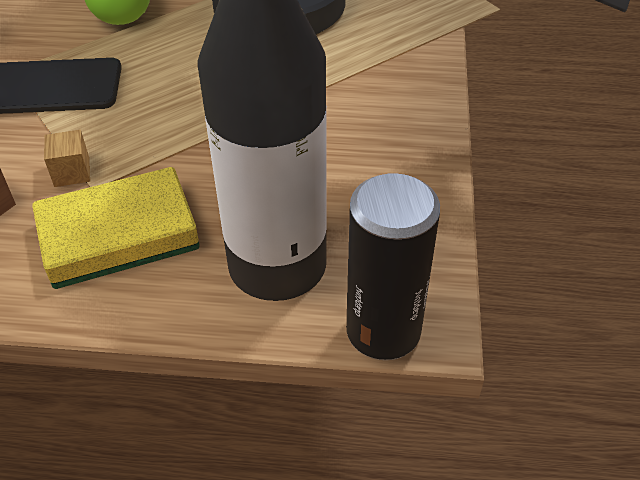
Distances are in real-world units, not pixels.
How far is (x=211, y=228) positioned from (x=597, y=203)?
151.3cm

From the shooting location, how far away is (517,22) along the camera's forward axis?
245.1cm

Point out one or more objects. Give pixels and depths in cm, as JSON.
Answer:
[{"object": "block", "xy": [66, 158], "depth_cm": 63.3}, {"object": "can", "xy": [389, 263], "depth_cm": 45.7}]

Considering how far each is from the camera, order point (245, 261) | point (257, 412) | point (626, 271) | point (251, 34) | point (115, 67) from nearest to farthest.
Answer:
point (251, 34) → point (245, 261) → point (115, 67) → point (257, 412) → point (626, 271)

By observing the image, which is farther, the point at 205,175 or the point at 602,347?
the point at 602,347

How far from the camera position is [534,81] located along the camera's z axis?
7.379 feet

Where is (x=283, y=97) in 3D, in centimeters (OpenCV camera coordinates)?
(-2.1, -8.0, 43.7)

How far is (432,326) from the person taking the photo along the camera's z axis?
0.558 m

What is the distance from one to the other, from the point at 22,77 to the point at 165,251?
0.899 feet

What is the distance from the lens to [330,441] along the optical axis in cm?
150.2

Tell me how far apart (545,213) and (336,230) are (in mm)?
1389

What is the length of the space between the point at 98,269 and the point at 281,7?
0.866 feet

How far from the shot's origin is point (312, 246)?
547 millimetres

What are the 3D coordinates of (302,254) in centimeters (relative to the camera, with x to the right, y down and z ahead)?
(-1.2, 1.0, 54.4)

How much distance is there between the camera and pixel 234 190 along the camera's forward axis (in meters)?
0.497

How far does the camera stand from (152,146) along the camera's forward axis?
0.686m

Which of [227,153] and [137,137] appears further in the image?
[137,137]

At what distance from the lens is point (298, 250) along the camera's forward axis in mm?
539
